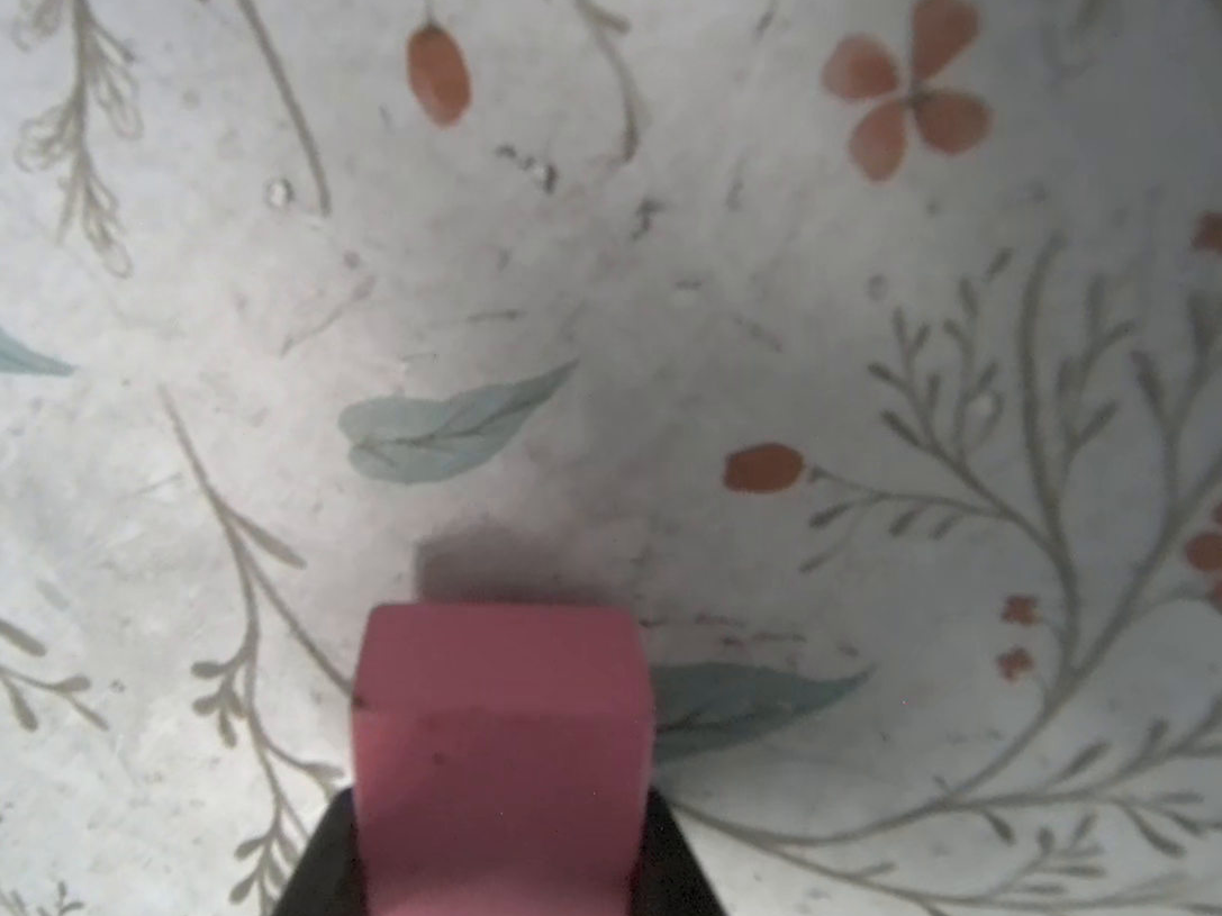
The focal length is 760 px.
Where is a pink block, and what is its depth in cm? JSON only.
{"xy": [498, 695], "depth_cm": 7.4}
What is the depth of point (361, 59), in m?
0.070
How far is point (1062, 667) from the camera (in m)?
0.084
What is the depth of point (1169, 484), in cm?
7.5
